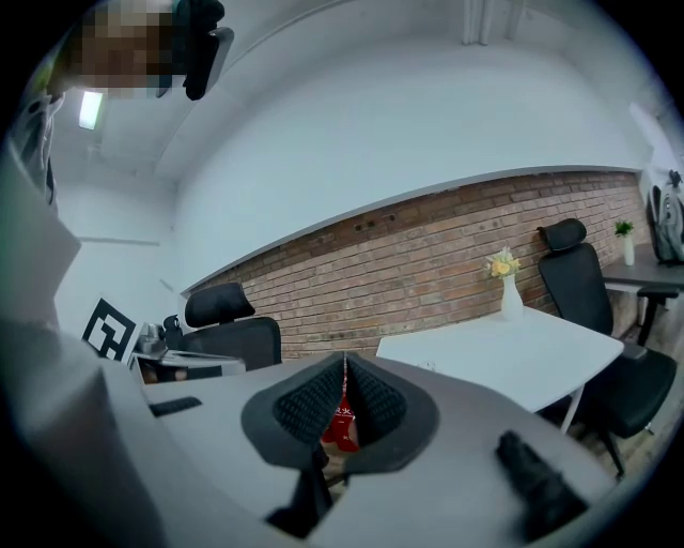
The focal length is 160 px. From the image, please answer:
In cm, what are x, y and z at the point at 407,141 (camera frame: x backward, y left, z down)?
(-66.3, -32.7, -68.0)

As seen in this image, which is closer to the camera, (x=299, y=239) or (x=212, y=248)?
(x=299, y=239)

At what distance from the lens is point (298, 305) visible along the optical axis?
41.33 inches

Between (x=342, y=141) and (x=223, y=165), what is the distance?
125.3 centimetres

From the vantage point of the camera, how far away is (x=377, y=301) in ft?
2.85

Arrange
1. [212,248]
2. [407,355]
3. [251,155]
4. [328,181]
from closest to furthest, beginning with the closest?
[407,355] < [328,181] < [251,155] < [212,248]

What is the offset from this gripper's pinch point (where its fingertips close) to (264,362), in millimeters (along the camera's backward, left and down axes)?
(-531, 355, 350)

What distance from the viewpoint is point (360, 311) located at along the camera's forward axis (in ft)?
2.96

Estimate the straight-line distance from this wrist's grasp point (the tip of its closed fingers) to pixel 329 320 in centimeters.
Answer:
90.1

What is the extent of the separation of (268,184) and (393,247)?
0.92m

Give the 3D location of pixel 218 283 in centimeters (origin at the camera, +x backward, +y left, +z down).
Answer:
(-139.1, 127.1, 9.5)

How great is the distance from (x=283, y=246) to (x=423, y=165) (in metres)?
0.97

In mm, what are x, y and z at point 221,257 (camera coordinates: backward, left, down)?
(-1150, 1016, -136)

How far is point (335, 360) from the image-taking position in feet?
0.31

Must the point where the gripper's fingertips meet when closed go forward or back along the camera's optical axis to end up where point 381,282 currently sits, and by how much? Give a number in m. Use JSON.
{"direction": "forward", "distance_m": 0.755}

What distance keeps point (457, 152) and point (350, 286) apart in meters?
0.91

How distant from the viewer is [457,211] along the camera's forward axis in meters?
0.71

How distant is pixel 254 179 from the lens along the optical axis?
3.316ft

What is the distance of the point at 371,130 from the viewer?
723mm

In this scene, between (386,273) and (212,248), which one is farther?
(212,248)

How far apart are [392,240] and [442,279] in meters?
0.33

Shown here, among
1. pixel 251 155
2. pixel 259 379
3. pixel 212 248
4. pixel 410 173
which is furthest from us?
pixel 212 248

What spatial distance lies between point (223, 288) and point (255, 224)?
53.1 cm

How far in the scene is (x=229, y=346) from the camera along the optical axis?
63.0 cm

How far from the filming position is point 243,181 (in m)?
1.06

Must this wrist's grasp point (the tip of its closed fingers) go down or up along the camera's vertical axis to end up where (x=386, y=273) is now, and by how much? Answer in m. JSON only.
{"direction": "up", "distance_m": 0.054}

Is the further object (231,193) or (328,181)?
(231,193)
